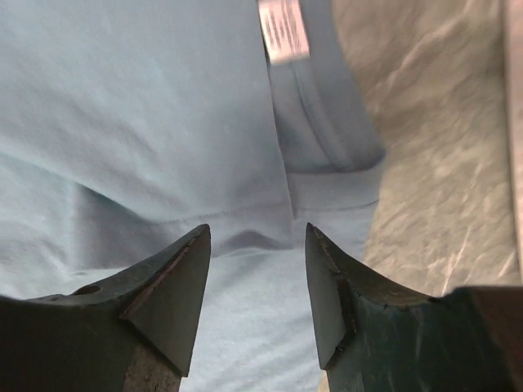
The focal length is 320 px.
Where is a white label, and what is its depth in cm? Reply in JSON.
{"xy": [280, 15], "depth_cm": 14.5}
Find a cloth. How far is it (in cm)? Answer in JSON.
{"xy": [151, 126], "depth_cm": 16.1}
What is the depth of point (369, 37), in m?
0.161
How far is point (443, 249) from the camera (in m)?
0.218
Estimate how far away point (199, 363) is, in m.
0.220
